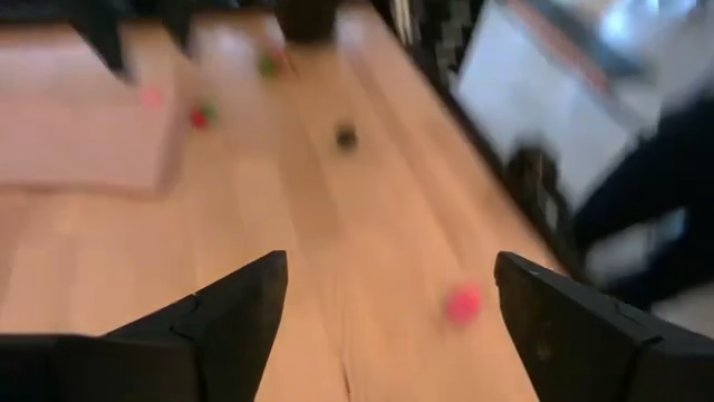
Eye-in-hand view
the spot at pixel (417, 189) camera range: 39.2 cm.
the spot at pixel (211, 256) distance from lens: 32.3 cm.
lens-to-spot at pixel (617, 369) distance: 6.2 cm.
the spot at pixel (417, 189) to the spot at pixel (512, 181) straight line: 10.4 cm.
the spot at pixel (195, 69) to the spot at pixel (242, 86) dist: 7.1 cm.
